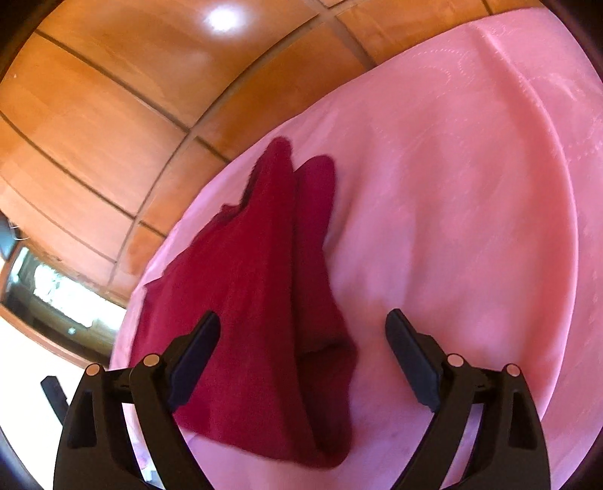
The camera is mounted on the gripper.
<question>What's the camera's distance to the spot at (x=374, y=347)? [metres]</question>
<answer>0.112 metres</answer>
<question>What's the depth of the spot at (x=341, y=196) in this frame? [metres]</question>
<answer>0.187 metres</answer>
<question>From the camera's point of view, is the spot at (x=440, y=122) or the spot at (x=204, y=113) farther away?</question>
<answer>the spot at (x=204, y=113)</answer>
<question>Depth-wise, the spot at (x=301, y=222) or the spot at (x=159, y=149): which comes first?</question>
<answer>the spot at (x=301, y=222)</answer>
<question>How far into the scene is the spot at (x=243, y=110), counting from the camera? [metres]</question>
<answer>0.416 metres</answer>
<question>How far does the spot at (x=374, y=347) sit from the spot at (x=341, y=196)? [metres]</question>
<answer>0.122 metres</answer>
